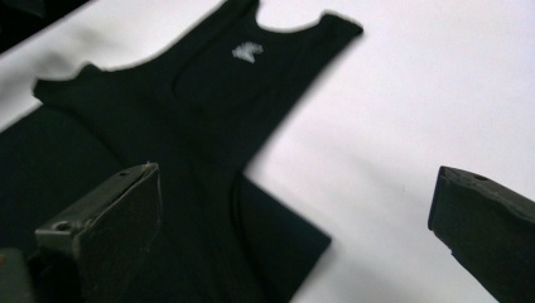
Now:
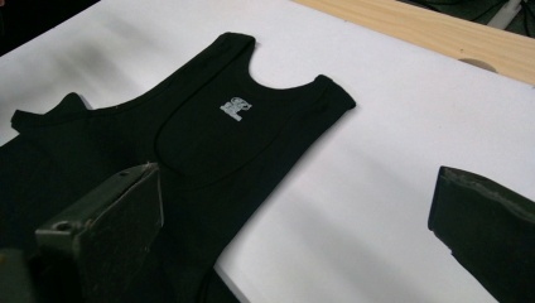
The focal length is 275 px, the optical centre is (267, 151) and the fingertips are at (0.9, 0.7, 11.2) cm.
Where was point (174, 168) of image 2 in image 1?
[194, 106]
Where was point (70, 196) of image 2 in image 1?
[96, 142]
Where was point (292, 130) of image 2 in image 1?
[303, 58]
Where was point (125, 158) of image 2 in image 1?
[148, 103]
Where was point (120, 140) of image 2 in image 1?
[139, 91]
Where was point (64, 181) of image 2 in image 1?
[89, 131]
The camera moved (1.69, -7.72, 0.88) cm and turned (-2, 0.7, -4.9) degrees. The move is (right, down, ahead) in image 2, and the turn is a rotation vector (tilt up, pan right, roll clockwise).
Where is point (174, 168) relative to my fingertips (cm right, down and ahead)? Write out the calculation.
Same point in image 1: (194, 106)
Lens distortion: small
Corrected for the turn = (194, 106) rotated by (2, -0.7, 4.9) degrees = (194, 90)
Shift in y = 90 − 168 = -78 px
Pixels from centre = 90 − 151 = -61 px
Depth = (focal length × move down − pixels from centre × move ahead) / shift = (275 × (-7.72) − (-61) × 0.88) / (-78) = (-2123 − (-53.68)) / (-78) = -2069.32 / (-78) = 26.5 cm
Right of the camera = (x − centre x) × depth / focal length = (174 − 267) × 26.5 / 275 = -9.0 cm
Down from the camera = (y − centre y) × depth / focal length = (168 − 151) × 26.5 / 275 = 1.6 cm
Offset = (right, down, depth) − fingertips = (-9.0, 1.6, 26.5) − (0.9, 0.7, 11.2) = (-9.9, 0.9, 15.3) cm
Would closing now pinch that exact spot? no
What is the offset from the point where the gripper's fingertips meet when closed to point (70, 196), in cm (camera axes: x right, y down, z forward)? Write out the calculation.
Same point in image 1: (96, 142)
Lens distortion: small
Corrected for the turn = (96, 142) rotated by (2, -0.7, 4.9) degrees = (93, 117)
Shift in y = 117 − 196 = -79 px
Pixels from centre = 117 − 151 = -34 px
Depth = (focal length × move down − pixels from centre × move ahead) / shift = (275 × (-7.72) − (-34) × 0.88) / (-79) = (-2123 − (-29.92)) / (-79) = -2093.08 / (-79) = 26.5 cm
Right of the camera ≈ -19.2 cm
Down from the camera ≈ 4.4 cm
Offset = (right, down, depth) − fingertips = (-19.2, 4.4, 26.5) − (0.9, 0.7, 11.2) = (-20.1, 3.7, 15.3) cm
Would closing now pinch that exact spot? no
